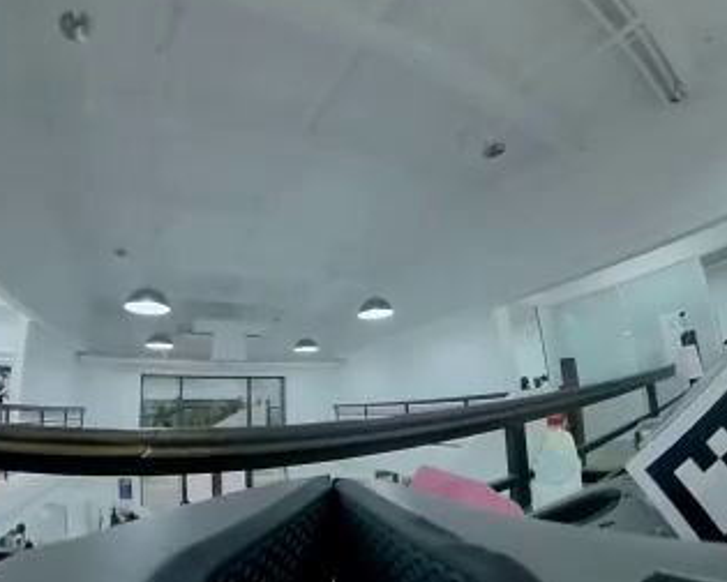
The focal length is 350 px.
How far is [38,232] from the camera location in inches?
123.27

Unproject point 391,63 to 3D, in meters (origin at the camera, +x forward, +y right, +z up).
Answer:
(2.587, 0.244, 1.866)

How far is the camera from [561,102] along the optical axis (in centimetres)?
299.6

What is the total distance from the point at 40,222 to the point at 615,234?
643.4cm

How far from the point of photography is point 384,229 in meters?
5.09

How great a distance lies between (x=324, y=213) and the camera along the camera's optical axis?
14.918 ft

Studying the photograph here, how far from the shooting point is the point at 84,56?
1.93 m

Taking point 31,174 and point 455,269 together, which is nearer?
point 31,174

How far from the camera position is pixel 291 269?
5.81 m

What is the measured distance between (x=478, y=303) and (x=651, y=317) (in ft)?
8.94

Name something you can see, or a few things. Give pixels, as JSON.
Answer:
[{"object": "cloth", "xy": [460, 495]}]

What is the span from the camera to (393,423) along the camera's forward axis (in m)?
0.75

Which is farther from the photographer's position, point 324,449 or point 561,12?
point 561,12

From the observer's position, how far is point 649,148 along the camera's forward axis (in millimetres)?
2902

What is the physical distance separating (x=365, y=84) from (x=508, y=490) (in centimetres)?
304.2

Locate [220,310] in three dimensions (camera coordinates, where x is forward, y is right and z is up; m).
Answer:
(6.757, -2.918, -0.393)

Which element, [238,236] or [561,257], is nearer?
[561,257]

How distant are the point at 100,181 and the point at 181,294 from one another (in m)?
3.03
